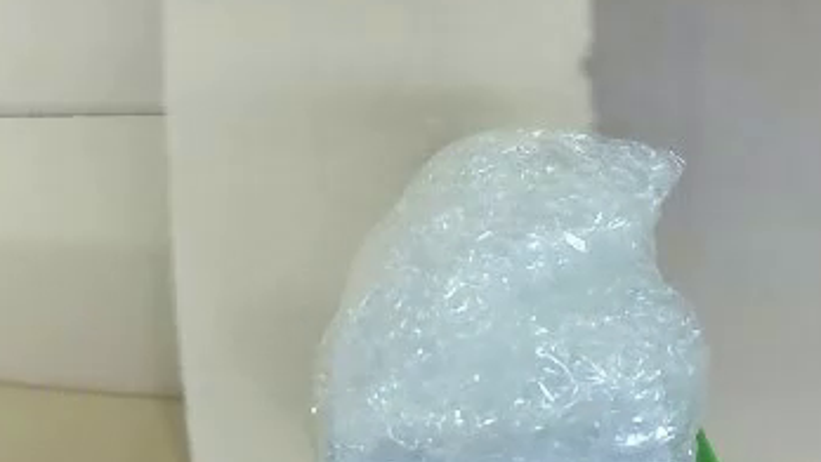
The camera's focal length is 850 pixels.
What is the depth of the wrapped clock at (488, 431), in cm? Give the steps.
Actual size ≈ 5.0 cm
Opposite edges: (319, 431), (697, 431)
Apparent size = 697 - 319 = 378 px
Distance = focal length · actual size / apparent size = 850 · 5.0 / 378 = 11.2 cm
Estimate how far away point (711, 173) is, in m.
0.35
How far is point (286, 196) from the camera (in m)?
0.24
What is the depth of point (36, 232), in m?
0.34
